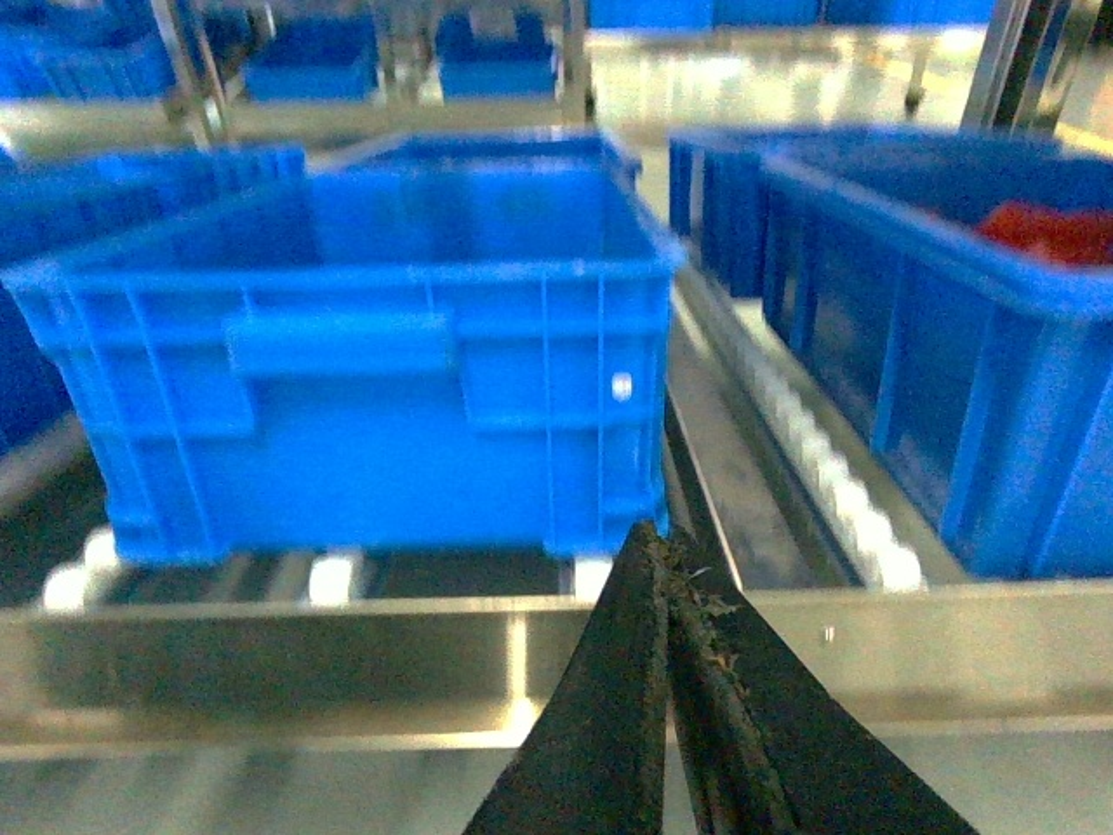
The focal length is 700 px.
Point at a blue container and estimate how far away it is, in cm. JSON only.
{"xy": [299, 369], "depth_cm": 31.3}
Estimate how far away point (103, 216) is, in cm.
65.0
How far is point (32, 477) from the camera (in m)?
0.47
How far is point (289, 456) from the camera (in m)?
0.34
